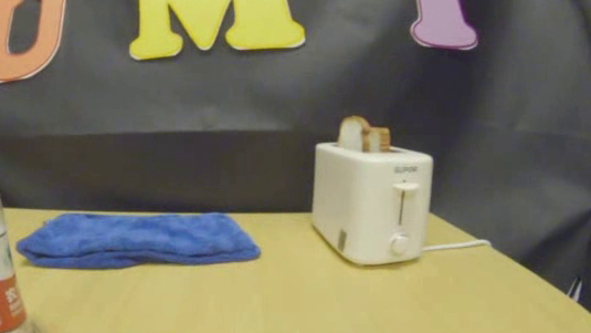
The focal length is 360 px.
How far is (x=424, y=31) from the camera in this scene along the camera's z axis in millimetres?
668

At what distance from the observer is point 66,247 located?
0.416m

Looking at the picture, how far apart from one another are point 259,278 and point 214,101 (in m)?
0.403

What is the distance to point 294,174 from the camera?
733 mm

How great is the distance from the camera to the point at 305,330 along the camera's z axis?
330 mm

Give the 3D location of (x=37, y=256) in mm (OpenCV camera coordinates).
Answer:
(-347, 137, 394)

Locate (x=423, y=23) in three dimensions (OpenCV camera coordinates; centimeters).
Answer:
(28.7, -32.0, 66.4)

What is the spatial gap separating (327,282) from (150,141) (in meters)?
0.468

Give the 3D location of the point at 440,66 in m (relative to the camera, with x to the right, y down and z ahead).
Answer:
(0.314, -0.228, 0.688)

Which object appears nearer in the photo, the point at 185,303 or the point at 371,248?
the point at 185,303

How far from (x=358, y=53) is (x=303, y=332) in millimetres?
563

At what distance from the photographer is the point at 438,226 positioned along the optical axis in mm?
693

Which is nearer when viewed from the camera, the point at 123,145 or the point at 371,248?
the point at 371,248

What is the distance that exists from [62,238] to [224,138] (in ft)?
1.225

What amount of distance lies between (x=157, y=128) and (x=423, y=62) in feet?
1.837

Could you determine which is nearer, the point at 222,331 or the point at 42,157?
the point at 222,331

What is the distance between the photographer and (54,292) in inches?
12.86

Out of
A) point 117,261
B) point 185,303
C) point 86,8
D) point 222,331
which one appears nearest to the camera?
point 222,331

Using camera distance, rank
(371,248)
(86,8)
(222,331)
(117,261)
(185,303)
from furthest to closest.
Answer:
(86,8), (371,248), (117,261), (185,303), (222,331)

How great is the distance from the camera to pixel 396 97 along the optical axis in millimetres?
704

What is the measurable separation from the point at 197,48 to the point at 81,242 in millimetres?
471

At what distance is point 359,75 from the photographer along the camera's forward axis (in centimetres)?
69.1

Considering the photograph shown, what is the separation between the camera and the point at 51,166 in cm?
66.9
